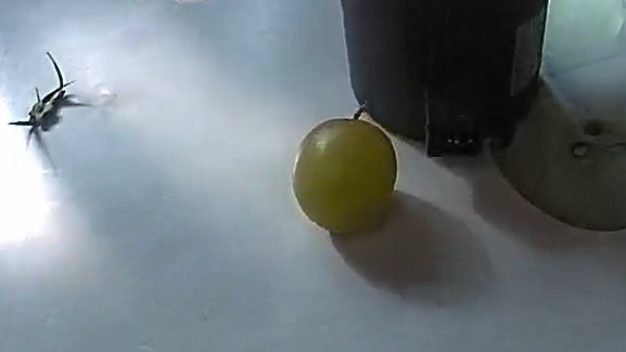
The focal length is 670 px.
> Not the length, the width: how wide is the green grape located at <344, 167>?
2.5 cm
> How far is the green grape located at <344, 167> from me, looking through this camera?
15.7 cm
